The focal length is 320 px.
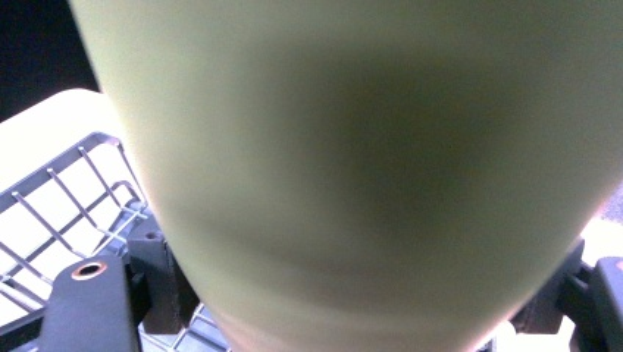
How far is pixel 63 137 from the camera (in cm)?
36.8

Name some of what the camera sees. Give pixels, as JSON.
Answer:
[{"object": "green bottle", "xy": [353, 169]}]

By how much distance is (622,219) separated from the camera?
277mm

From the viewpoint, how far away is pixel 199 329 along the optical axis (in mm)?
207

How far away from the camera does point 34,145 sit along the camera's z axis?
355 millimetres

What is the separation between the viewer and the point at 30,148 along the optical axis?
35.3cm

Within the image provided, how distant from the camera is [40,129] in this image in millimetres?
378
